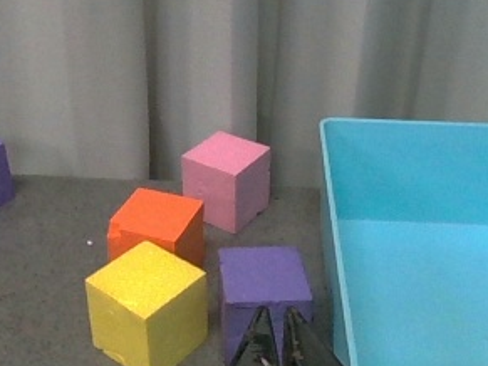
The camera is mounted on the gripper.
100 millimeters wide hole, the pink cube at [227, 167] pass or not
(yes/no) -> Yes.
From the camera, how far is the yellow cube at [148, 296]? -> Approximately 439 millimeters.
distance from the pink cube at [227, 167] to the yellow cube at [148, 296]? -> roughly 185 millimeters
